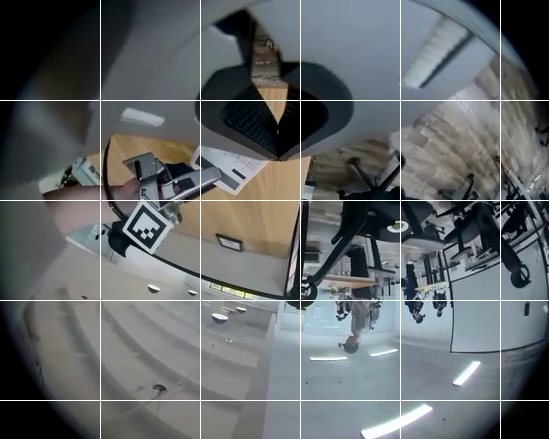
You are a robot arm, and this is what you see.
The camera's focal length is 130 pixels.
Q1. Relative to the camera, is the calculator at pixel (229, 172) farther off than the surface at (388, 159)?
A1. No

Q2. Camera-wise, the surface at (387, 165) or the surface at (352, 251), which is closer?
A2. The surface at (387, 165)

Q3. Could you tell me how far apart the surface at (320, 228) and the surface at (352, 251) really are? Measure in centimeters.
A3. 105.7 cm

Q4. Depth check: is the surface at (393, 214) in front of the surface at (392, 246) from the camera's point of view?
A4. Yes

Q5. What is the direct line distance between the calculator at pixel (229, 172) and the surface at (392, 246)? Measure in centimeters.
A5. 303.0 cm

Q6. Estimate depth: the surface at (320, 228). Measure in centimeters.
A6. 197.3 cm

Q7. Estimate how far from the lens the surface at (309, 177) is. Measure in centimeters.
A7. 121.9 cm

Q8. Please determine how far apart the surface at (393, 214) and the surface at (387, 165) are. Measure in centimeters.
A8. 49.8 cm

